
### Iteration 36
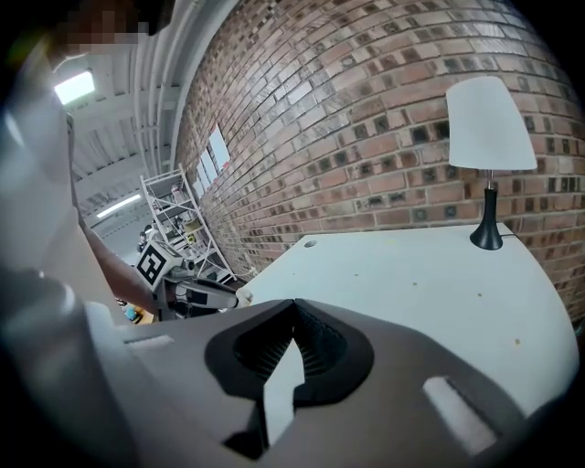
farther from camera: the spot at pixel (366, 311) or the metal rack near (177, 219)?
metal rack near (177, 219)
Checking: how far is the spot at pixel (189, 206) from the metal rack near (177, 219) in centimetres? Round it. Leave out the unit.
30

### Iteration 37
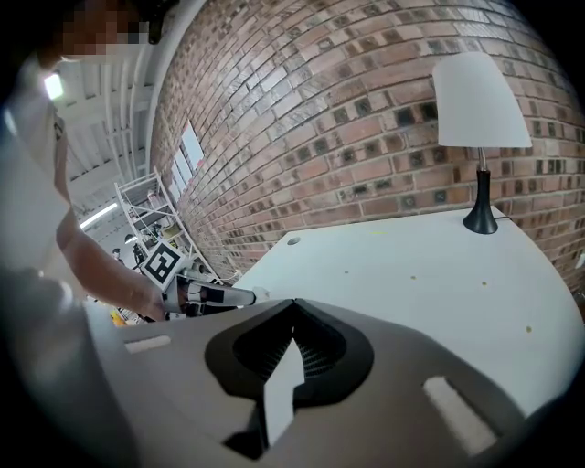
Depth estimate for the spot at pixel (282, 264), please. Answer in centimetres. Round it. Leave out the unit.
43
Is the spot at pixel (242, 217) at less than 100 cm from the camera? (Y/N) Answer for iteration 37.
Y
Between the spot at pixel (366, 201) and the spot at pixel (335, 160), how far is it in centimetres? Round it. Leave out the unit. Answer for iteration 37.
17
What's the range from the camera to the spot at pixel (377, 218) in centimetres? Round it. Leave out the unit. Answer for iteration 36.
46
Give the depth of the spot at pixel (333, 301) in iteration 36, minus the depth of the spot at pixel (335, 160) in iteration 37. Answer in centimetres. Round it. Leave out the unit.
-13
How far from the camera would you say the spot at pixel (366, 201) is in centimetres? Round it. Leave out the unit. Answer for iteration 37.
43
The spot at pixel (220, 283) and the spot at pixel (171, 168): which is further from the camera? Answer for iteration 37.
spot at pixel (220, 283)
